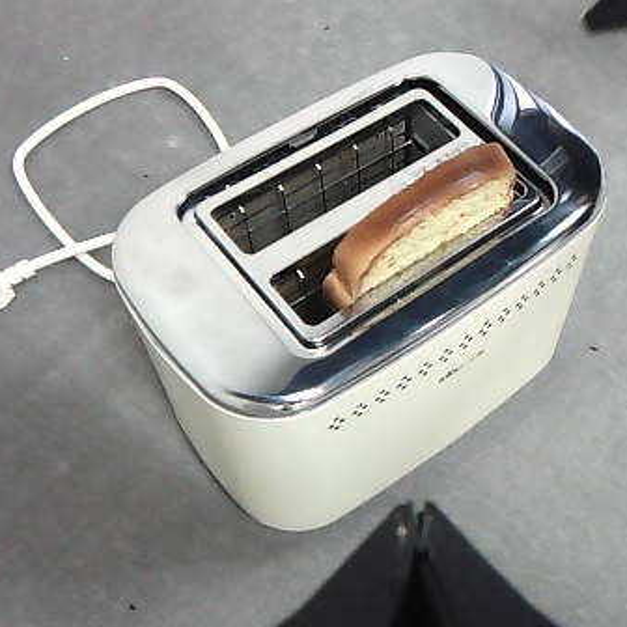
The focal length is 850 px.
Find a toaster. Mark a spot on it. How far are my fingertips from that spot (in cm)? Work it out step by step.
Where the fingertips would meet: at (415, 530), depth ≈ 13.3 cm
Toaster: at (364, 418), depth ≈ 41.7 cm
Forward = object depth − fingertip depth = 41.7 − 13.3 = 28.4 cm
Right of the fingertips ≈ -2.5 cm
Down from the fingertips ≈ 0.3 cm
Straight-line distance = √(forward² + right² + down²) = √(28.4² + (-2.5)² + 0.3²) = 28.5 cm
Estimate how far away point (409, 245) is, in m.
0.390
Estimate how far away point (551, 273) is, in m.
0.449
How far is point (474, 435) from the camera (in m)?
0.566
